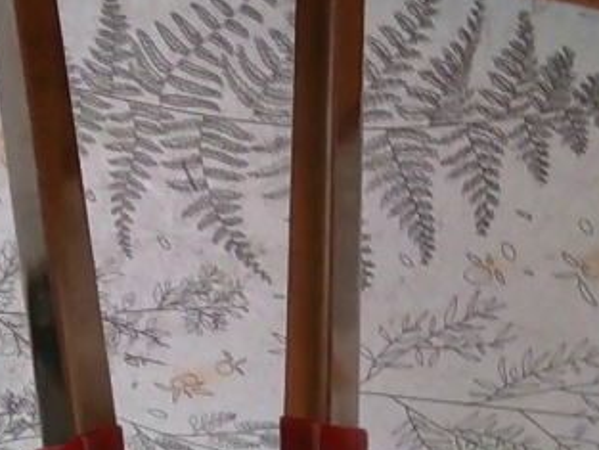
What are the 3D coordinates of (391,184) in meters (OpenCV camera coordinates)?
(0.025, -0.011, 0.214)

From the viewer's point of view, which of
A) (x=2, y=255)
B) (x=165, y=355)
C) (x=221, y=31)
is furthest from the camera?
(x=165, y=355)

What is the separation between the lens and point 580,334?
0.242 meters

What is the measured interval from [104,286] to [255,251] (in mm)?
48

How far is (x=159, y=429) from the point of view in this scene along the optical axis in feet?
0.823

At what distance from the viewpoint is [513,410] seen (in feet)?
0.837

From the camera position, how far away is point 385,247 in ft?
0.732

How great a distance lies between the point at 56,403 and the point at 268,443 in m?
0.192

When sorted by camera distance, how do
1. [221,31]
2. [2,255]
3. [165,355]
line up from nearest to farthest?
[221,31]
[2,255]
[165,355]

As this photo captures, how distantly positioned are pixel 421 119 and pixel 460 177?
0.068ft

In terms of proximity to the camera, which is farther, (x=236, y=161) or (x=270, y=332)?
(x=270, y=332)

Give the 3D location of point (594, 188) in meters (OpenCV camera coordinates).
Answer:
(0.080, -0.010, 0.219)

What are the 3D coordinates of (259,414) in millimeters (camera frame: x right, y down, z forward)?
(-14, 64, 251)

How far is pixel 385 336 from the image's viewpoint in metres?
0.238

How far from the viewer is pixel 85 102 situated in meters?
0.196

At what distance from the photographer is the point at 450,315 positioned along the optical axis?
236 millimetres

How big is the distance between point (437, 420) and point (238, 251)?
3.66 inches

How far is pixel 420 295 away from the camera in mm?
232

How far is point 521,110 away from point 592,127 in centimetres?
2.0

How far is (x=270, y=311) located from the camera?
23.1cm

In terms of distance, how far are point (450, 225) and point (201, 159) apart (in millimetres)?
73

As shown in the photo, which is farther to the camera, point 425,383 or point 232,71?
point 425,383
